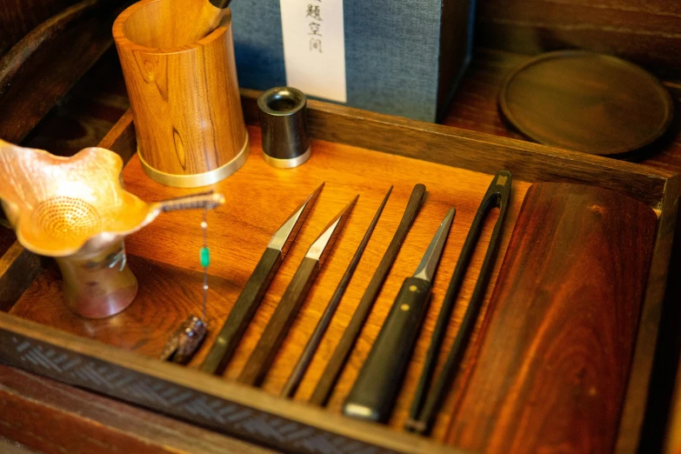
Input: how far the black metal cylinder at pixel (283, 127) from the black handled tool at pixel (475, 303)
[a] 16.7 cm [b] 31.5 cm
Output: a
Input: Of the black handled tool at pixel (475, 303) and the spot at pixel (357, 16), which has the smaller depth?
[a] the spot at pixel (357, 16) [b] the black handled tool at pixel (475, 303)
Output: b
Input: Measure the straight-line distance from the spot at pixel (357, 16) to the round wooden tray at pixel (586, 103).
[a] 24.6 cm [b] 17.0 cm
Output: b
